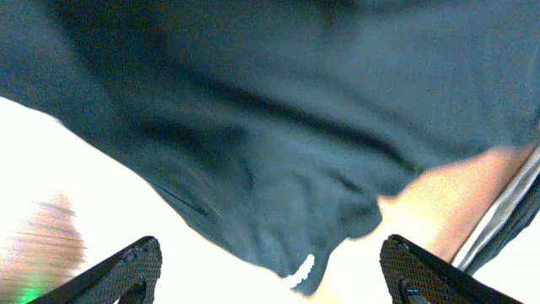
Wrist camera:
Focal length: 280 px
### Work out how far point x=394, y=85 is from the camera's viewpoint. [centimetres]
23.5

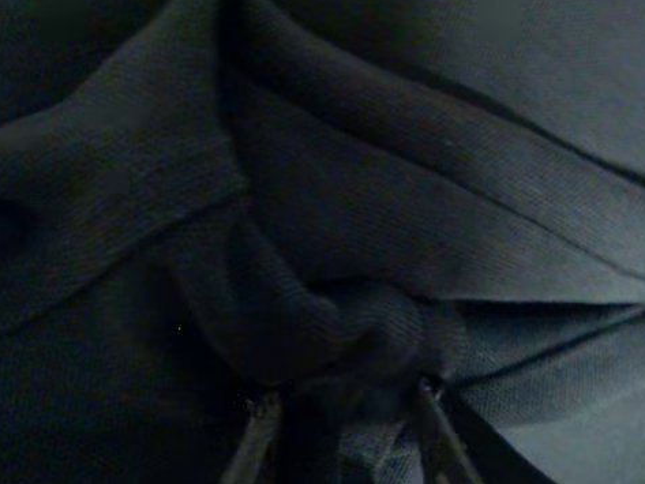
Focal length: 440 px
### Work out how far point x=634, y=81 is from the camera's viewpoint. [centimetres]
10.1

